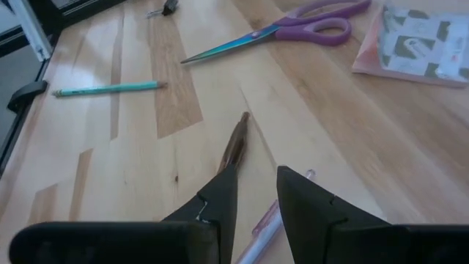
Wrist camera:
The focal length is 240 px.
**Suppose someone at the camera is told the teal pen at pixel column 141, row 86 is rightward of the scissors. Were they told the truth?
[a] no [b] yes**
[a]

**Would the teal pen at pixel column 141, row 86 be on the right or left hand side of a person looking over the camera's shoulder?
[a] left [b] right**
[a]

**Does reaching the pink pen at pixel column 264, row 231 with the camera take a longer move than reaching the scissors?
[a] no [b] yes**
[a]

